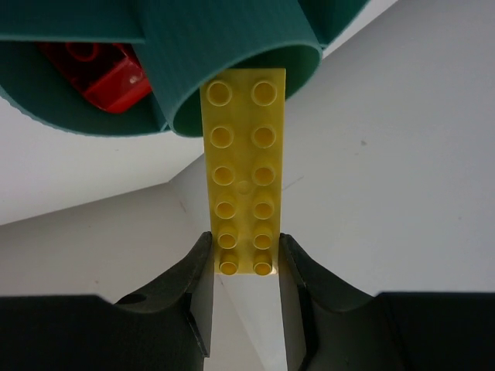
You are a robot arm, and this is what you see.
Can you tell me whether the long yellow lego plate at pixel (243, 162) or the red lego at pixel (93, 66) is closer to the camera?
the long yellow lego plate

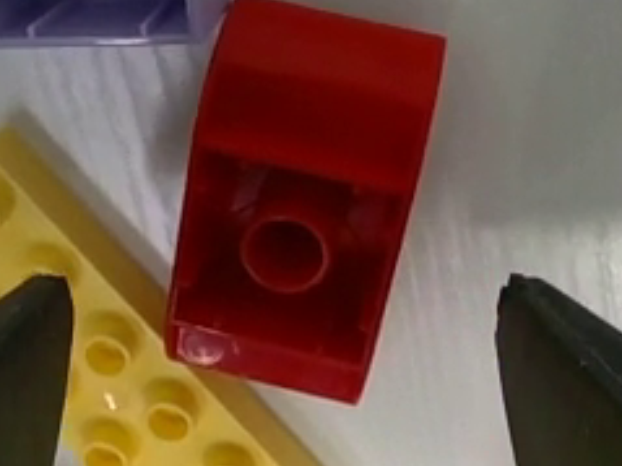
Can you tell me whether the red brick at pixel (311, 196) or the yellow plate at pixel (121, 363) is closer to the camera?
the red brick

